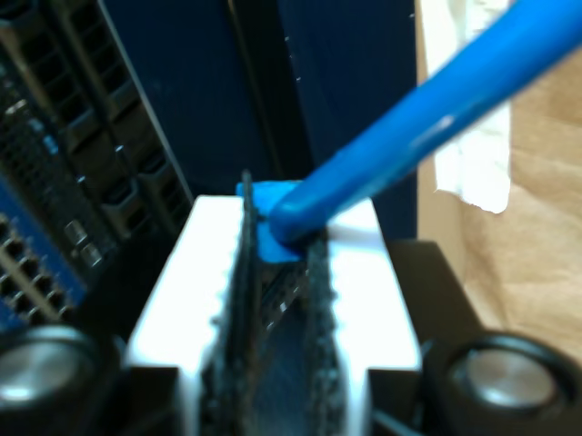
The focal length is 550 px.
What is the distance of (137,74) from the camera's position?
29.8 cm

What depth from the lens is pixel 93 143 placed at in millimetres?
286

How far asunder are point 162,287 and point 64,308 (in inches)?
10.13

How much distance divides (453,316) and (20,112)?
238 mm

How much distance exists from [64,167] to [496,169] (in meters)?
0.250

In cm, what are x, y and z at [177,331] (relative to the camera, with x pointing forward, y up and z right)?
(7.2, -1.5, -1.6)

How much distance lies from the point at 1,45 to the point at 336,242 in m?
0.209

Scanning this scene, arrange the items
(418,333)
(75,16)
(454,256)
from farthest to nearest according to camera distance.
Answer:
(454,256), (75,16), (418,333)

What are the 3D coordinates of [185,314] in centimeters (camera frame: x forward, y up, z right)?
(7.6, -1.3, -1.5)

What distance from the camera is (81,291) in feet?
1.028

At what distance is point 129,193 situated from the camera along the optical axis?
313 mm

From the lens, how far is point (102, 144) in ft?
0.952

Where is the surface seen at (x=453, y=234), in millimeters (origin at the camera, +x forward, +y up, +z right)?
(388, -13, 109)

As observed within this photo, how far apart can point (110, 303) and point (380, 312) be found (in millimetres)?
38

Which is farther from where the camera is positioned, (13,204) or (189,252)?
(13,204)

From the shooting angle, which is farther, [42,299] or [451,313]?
[42,299]

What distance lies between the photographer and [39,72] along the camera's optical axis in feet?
0.828

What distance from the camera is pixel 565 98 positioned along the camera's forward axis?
30.9 cm

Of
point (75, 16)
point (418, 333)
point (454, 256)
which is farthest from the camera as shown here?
point (454, 256)

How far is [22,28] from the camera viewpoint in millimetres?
239

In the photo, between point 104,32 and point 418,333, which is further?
point 104,32

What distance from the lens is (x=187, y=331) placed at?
73mm

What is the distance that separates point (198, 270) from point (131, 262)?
1.2 cm
